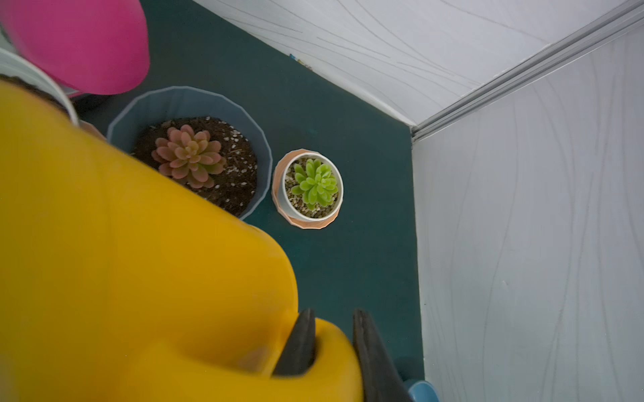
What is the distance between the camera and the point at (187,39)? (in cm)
36.6
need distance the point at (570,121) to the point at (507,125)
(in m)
0.101
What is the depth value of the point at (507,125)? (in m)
0.490
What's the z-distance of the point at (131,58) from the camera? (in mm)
192
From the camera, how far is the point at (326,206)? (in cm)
33.8
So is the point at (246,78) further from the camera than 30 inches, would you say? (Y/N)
N
